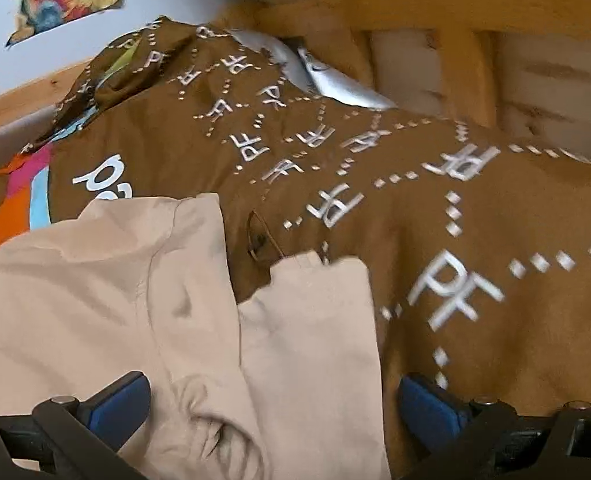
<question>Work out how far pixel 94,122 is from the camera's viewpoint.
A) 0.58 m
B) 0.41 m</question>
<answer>A</answer>
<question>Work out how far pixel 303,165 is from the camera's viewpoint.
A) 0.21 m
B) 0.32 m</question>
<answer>B</answer>
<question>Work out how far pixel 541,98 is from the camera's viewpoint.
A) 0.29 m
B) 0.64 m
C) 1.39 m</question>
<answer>A</answer>
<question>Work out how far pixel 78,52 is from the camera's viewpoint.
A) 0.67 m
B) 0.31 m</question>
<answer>A</answer>
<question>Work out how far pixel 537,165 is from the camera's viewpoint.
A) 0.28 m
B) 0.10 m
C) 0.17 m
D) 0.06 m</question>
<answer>C</answer>
